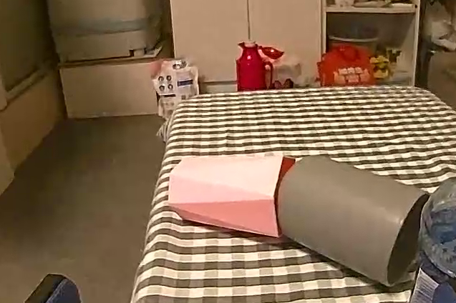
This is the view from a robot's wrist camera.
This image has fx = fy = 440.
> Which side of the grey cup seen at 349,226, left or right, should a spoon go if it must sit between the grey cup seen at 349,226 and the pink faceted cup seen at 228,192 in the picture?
Left.
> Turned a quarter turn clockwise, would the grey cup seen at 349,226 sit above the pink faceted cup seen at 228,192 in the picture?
No.
